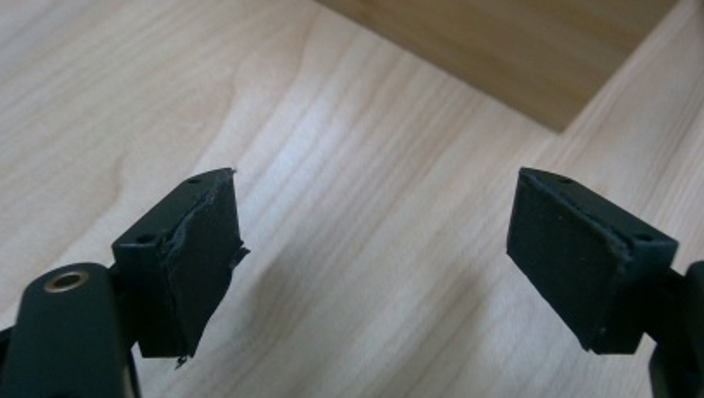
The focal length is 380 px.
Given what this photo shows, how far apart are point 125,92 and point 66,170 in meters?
0.036

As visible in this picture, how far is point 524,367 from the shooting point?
0.336 ft

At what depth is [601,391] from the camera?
100 millimetres

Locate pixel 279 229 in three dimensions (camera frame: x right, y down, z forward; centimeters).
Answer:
(-2.3, 1.0, 11.9)

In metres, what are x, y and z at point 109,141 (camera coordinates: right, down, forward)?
(-0.086, -0.021, 0.132)

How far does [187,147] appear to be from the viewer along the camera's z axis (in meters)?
0.131

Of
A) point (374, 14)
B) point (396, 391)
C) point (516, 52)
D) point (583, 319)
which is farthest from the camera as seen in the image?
point (374, 14)

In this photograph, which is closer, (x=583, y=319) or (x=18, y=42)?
(x=583, y=319)

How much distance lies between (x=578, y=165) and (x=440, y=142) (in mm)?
49

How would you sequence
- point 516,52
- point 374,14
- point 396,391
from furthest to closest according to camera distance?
point 374,14 → point 516,52 → point 396,391

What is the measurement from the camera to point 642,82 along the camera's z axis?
0.149m

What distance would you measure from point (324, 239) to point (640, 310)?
0.080 metres

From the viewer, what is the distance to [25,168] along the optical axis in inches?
4.96

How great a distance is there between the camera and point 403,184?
0.126m

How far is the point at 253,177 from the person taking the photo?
0.415 feet

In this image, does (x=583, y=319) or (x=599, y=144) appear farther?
(x=599, y=144)

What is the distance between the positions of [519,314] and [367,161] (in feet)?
0.219

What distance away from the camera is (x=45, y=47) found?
15.1 cm

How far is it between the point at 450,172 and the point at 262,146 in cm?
6.6

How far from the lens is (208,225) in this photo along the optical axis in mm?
72

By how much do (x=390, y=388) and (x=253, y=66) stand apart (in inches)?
4.88

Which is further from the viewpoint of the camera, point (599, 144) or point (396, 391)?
point (599, 144)

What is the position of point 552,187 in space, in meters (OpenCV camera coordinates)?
(0.038, -0.002, 0.072)
